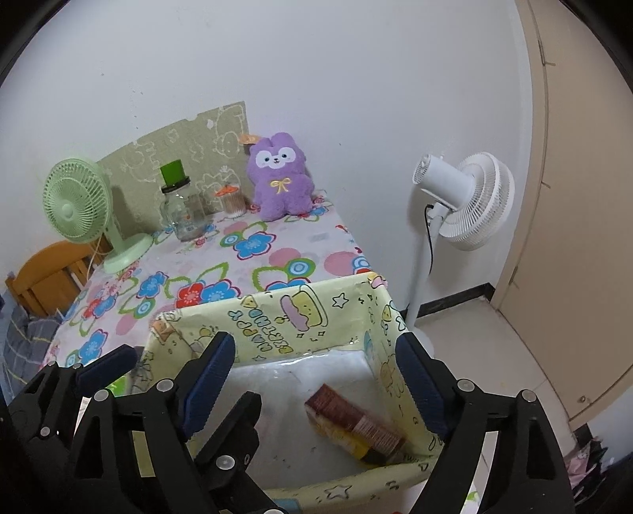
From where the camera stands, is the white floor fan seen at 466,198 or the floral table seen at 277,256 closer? The closer one is the floral table.
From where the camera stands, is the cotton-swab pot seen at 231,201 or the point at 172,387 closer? The closer one is the point at 172,387.
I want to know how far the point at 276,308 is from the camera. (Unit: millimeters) 192 mm, roughly.
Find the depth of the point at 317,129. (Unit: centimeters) That's 55.5 cm.
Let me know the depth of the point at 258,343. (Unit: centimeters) The camera is 20.8 cm from the point at 258,343.
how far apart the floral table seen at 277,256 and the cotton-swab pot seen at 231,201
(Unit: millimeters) My estimate is 245 mm.
